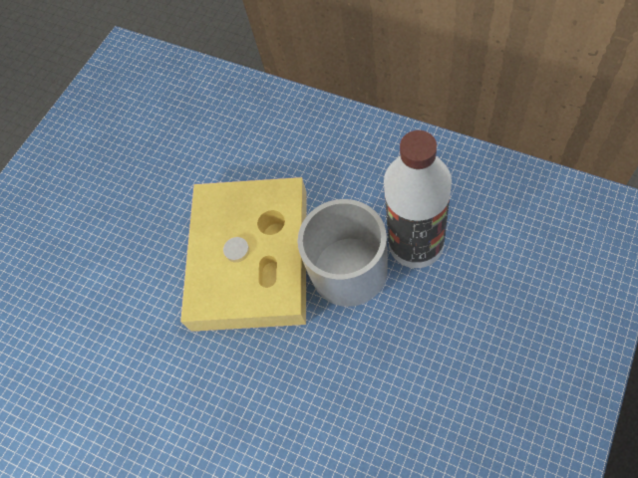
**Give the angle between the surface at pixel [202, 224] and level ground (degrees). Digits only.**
0

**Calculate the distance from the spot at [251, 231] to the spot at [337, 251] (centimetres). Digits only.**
9

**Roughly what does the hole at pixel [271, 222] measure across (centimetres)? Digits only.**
3

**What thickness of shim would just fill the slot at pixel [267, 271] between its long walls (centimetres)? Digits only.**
2

